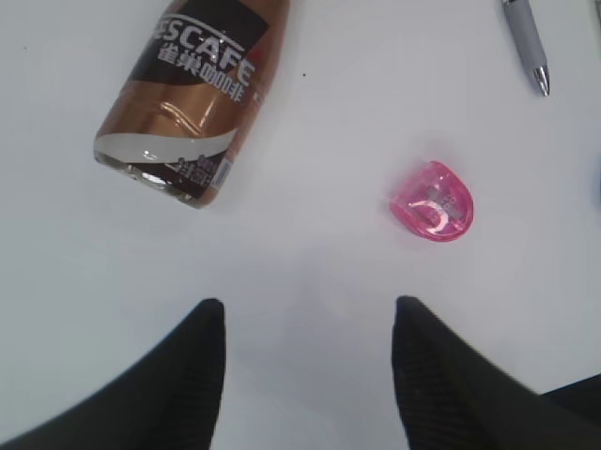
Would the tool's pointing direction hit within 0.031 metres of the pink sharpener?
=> No
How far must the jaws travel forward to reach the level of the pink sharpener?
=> Roughly 0.131 metres
